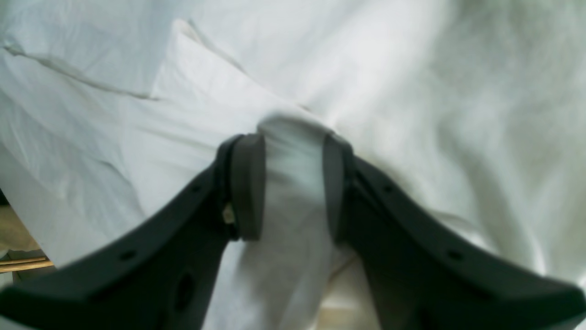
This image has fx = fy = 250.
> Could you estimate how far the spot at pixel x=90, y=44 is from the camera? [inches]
7.7 in.
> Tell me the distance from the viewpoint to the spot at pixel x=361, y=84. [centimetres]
11.8 cm.
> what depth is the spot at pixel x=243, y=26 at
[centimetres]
14.5 cm.
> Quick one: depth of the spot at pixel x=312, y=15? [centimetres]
13.7 cm.
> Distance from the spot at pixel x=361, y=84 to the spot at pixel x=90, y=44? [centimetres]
21.6 cm.
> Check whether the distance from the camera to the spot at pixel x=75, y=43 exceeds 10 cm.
Yes.
